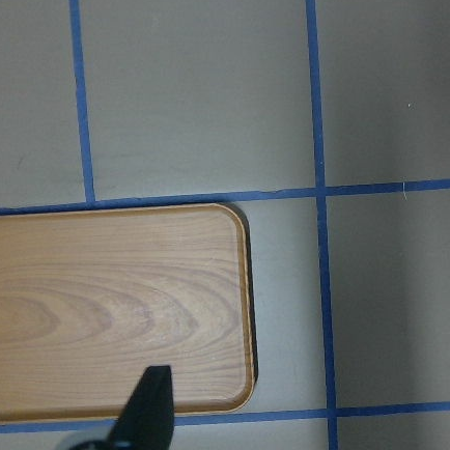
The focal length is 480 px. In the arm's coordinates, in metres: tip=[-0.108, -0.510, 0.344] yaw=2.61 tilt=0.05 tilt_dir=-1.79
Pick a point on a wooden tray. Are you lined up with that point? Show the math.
Wooden tray: pixel (76, 300)
Where the gripper would land: (295, 238)
Gap right in the picture ≈ -0.235 m
Gap up in the picture ≈ -0.065 m
Picture right, in the arm's axes = (cos(yaw), sin(yaw)) = (cos(2.61), sin(2.61)) = (-0.862, 0.507)
Picture up, in the arm's axes = (-sin(yaw), cos(yaw)) = (-0.507, -0.862)
Move = gap right · picture right + gap up · picture up = -0.235 · (-0.862, 0.507) + (-0.065) · (-0.507, -0.862) = (0.236, -0.063) m
New position = tip + move = (-0.108, -0.510) + (0.236, -0.063) = (0.128, -0.573) m
Length of the move = √(0.236² + (-0.063)²) = 0.244 m
Lined up (within 0.02 m)? 0.244 ≥ 0.02, so no
